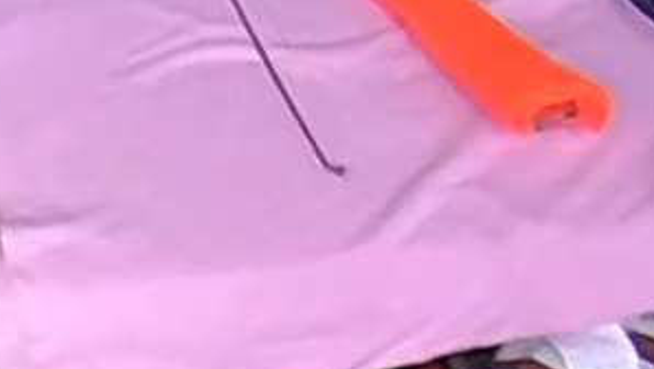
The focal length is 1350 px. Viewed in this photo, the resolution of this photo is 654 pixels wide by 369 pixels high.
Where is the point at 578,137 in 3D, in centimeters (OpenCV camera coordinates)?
(9.2, -1.7, 49.3)

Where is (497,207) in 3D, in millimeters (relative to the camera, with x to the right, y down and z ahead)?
(59, 8, 466)

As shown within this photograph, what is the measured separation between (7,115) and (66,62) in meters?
0.034

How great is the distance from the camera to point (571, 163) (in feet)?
1.604

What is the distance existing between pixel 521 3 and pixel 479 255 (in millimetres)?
135

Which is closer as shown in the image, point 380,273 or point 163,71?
point 380,273

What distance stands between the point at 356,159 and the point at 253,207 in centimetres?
4.1

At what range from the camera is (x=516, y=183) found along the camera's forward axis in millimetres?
474

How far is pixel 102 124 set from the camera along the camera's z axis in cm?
48.3

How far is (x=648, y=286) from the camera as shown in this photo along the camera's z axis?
0.475 m

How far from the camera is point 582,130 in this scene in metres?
0.490

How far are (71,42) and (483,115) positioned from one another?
15.8cm

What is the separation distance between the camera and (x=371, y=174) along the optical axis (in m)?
0.472

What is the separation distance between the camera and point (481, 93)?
50.0 cm

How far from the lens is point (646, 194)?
0.482 meters

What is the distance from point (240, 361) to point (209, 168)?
69 millimetres

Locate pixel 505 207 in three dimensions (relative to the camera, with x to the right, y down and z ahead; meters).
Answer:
(0.062, 0.008, 0.467)

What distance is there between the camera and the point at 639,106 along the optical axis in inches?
19.75

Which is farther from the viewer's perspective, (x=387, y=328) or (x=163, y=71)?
(x=163, y=71)

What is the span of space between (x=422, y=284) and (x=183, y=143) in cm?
9.9
